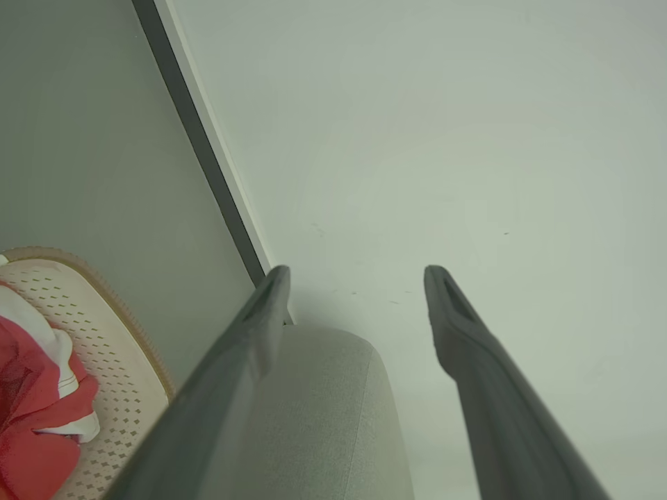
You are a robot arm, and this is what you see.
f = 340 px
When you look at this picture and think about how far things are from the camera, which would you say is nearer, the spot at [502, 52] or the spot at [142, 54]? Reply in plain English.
The spot at [502, 52] sits closer.
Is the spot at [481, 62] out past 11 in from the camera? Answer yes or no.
Yes
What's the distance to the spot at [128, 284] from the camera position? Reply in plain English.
The spot at [128, 284] sits about 21.4 in away.
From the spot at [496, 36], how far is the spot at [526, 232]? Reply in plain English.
It comes to 13.1 in.
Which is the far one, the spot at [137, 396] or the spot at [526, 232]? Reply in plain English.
The farther one is the spot at [526, 232].
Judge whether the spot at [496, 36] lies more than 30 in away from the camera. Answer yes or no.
No
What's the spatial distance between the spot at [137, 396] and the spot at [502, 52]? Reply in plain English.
Best guess: 26.3 in.
